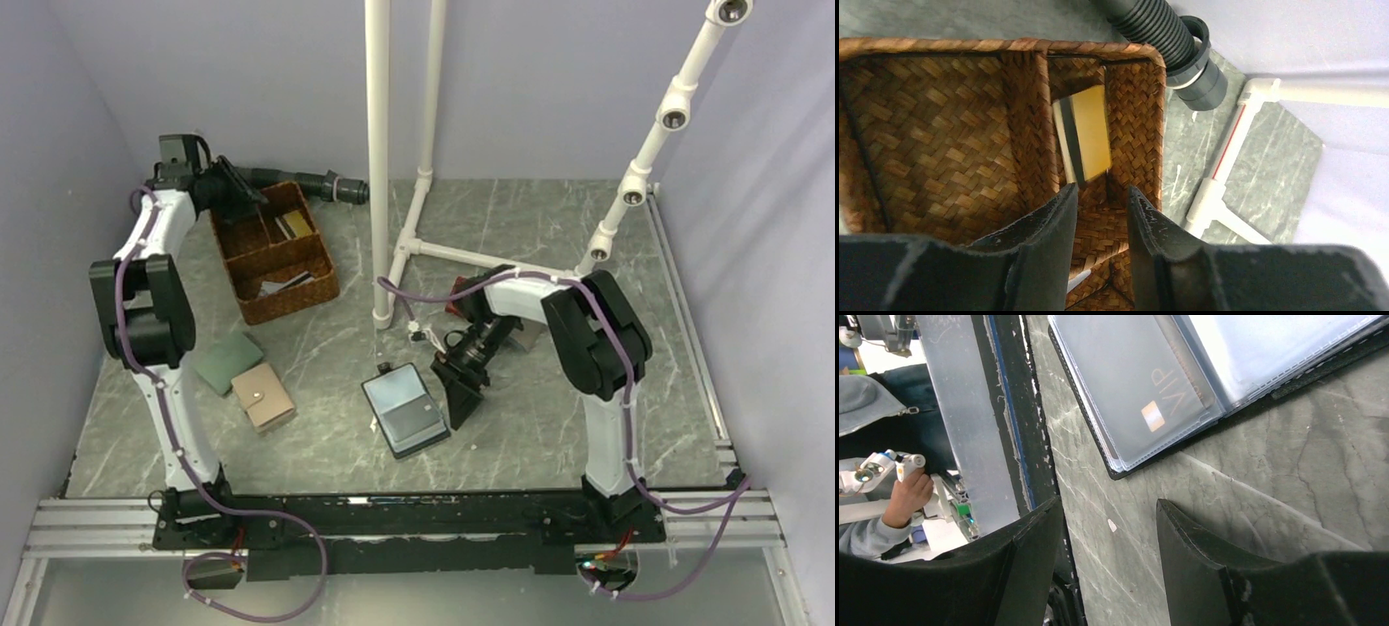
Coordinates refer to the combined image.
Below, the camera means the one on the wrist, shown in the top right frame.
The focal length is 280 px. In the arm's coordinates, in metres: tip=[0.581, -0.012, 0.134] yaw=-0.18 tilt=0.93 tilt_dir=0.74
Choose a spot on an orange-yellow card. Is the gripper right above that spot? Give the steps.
Orange-yellow card: at (1088, 133)
Going straight down, the gripper lands at: (1021, 157)
Gap right in the picture ≈ 0.058 m
Gap up in the picture ≈ 0.018 m
Picture right, in the arm's axes = (cos(yaw), sin(yaw)) = (cos(-0.18), sin(-0.18)) = (0.984, -0.179)
Picture up, in the arm's axes = (-sin(yaw), cos(yaw)) = (0.179, 0.984)
Move = gap right × picture right + gap up × picture up = 0.058 × (0.984, -0.179) + 0.018 × (0.179, 0.984) = (0.060, 0.007) m
Target = tip + move = (0.581, -0.012) + (0.060, 0.007) = (0.641, -0.005) m
Length of the move = √(0.060² + 0.007²) = 0.060 m
Lined up (within 0.02 m)? 0.060 ≥ 0.02, so no
